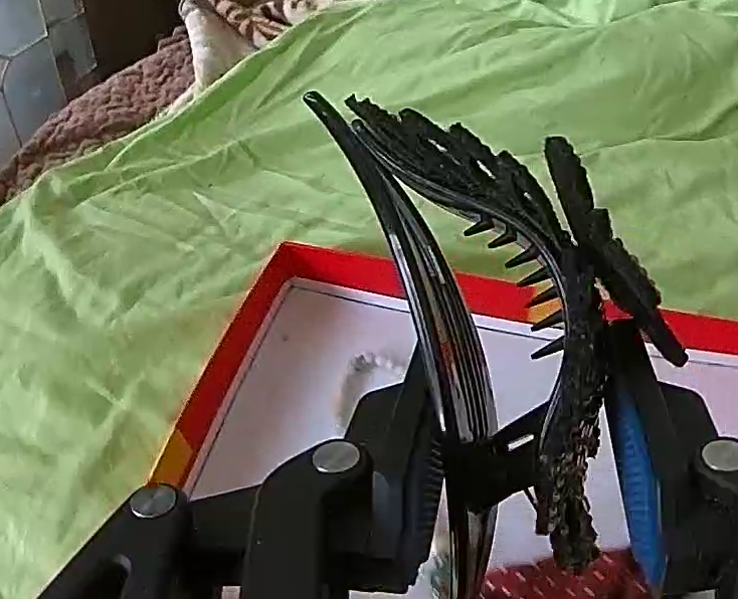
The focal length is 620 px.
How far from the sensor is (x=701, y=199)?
0.363 m

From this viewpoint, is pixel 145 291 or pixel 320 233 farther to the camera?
pixel 320 233

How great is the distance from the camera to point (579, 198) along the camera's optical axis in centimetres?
11.2

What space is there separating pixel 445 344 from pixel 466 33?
433 millimetres

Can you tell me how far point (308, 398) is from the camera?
0.276 m

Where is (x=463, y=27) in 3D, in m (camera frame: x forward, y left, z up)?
(0.472, -0.072, 0.223)

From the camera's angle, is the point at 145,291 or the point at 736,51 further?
the point at 736,51

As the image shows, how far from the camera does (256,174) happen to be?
416mm

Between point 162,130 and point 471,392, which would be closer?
point 471,392

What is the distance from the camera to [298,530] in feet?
0.240

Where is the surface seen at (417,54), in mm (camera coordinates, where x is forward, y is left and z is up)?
(461, -34, 192)

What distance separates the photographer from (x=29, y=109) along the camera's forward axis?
80.4cm

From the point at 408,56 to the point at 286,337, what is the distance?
27.2 cm

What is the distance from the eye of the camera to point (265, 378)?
0.284 metres

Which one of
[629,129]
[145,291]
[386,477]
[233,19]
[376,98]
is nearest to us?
[386,477]

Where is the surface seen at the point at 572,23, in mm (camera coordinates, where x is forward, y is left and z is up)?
(482, -173, 242)

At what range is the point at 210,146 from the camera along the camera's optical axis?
42.9 cm

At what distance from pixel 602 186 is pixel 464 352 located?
31.6cm

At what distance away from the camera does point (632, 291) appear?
10.3 cm

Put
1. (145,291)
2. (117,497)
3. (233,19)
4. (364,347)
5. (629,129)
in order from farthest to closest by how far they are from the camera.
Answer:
(233,19) > (629,129) > (145,291) > (364,347) > (117,497)

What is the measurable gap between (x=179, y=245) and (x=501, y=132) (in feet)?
0.755

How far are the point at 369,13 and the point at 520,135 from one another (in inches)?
7.36
